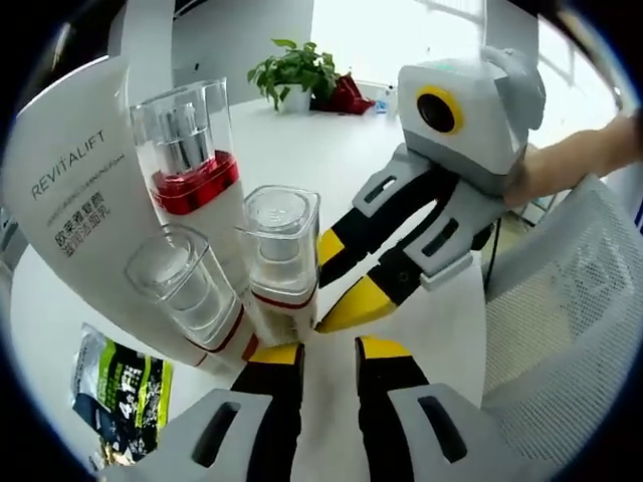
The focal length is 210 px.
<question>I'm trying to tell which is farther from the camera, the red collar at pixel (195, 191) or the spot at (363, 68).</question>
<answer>spot at (363, 68)</answer>
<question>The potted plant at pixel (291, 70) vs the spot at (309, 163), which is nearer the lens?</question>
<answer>spot at (309, 163)</answer>
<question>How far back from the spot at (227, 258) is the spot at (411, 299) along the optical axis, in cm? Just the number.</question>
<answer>8.7</answer>
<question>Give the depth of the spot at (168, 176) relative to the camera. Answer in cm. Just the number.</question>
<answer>6.4</answer>
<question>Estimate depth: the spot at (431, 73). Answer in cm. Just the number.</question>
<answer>6.7</answer>
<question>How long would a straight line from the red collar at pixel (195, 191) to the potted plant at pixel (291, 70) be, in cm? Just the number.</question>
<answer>81.5</answer>
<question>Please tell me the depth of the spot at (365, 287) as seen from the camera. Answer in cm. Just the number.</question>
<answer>11.0</answer>
